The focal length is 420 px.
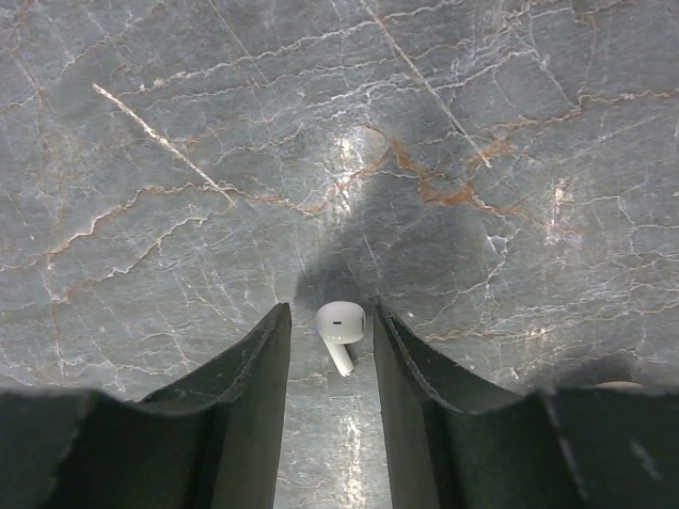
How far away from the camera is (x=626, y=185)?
120 millimetres

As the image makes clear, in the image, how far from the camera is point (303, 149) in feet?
0.462

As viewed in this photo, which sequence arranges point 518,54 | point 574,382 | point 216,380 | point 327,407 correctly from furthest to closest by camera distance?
point 327,407 > point 574,382 > point 518,54 > point 216,380

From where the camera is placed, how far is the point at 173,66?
0.143m

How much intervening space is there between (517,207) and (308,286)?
77mm

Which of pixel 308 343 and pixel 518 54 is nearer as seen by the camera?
pixel 518 54

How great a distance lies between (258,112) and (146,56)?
0.046m

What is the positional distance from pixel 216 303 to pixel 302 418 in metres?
0.061

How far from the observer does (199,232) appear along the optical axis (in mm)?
161

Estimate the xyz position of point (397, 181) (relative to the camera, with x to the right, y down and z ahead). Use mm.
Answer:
(19, -24, 136)

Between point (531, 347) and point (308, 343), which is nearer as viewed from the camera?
point (531, 347)

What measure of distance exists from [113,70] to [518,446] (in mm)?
171

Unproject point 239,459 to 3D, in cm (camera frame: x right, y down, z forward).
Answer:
(-1.6, 3.4, 6.8)

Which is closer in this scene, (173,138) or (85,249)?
(173,138)

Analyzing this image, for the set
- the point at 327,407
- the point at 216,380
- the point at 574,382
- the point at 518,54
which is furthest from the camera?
the point at 327,407

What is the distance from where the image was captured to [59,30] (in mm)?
150

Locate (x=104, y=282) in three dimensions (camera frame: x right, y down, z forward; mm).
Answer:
(-104, 12, 182)

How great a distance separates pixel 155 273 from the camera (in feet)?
0.569

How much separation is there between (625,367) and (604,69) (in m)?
0.093

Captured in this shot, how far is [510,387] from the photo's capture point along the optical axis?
5.85 inches

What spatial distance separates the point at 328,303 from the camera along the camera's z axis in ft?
0.496

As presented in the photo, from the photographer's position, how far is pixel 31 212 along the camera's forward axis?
0.180 metres

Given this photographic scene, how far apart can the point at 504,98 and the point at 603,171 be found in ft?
0.117
